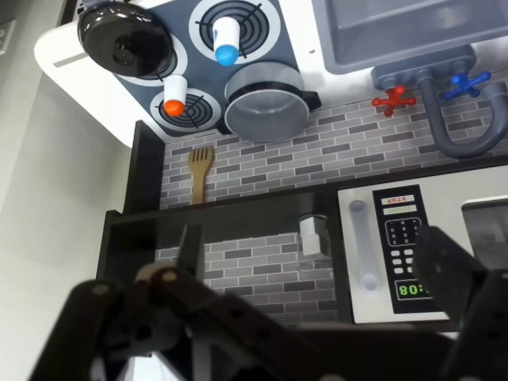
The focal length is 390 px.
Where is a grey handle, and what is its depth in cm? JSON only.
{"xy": [369, 277], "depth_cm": 39.4}
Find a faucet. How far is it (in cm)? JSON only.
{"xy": [418, 70], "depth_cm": 53.9}
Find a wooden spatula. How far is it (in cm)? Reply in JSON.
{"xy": [202, 154], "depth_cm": 70.1}
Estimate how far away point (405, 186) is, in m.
0.427
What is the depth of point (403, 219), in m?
0.413
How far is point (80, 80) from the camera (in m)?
0.599
